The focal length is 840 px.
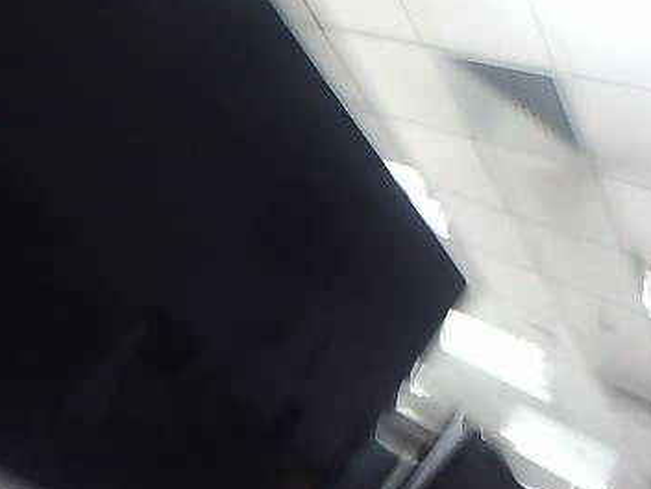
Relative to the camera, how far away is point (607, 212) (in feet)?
9.24

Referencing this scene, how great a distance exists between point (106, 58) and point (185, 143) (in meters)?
0.09

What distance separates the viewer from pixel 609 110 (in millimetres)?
2431

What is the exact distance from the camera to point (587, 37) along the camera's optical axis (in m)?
2.26

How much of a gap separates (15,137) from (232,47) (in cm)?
18.4

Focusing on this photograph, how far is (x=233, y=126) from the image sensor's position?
0.65 meters

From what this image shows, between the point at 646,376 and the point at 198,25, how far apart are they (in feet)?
10.99

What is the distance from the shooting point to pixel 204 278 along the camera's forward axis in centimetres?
66.8

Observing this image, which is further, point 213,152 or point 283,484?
point 283,484

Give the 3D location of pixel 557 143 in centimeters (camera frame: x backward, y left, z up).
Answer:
(-267.6, -73.1, 31.9)

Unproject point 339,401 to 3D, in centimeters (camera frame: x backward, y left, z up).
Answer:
(-82.7, -1.3, -15.3)

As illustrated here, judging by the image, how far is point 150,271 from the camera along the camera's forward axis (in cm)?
63.0

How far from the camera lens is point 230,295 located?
692 mm

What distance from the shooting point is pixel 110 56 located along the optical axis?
564 mm

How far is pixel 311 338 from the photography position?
2.546ft

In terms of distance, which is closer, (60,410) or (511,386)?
(60,410)

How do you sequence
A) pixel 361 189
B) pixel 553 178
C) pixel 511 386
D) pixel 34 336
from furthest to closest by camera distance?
pixel 511 386
pixel 553 178
pixel 361 189
pixel 34 336

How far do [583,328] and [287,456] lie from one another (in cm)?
298.1

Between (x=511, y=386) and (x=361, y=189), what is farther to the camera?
(x=511, y=386)

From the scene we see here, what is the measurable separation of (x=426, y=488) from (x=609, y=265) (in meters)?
2.29

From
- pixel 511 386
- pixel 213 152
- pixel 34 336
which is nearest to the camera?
pixel 34 336

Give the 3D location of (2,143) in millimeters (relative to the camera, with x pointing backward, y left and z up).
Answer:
(-525, 205, 64)

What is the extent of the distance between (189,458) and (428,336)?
314mm
